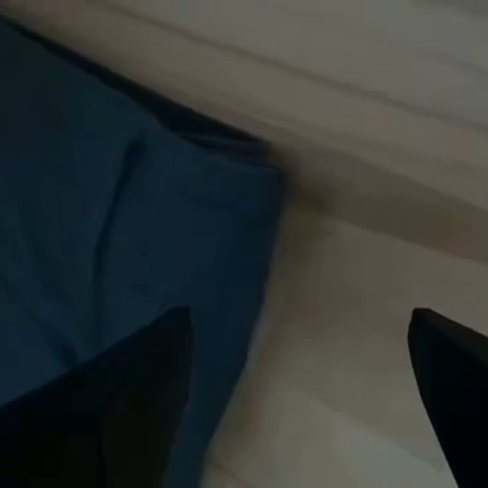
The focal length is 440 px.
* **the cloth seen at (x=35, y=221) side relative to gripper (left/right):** left
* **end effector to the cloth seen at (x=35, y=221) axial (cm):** 10.2
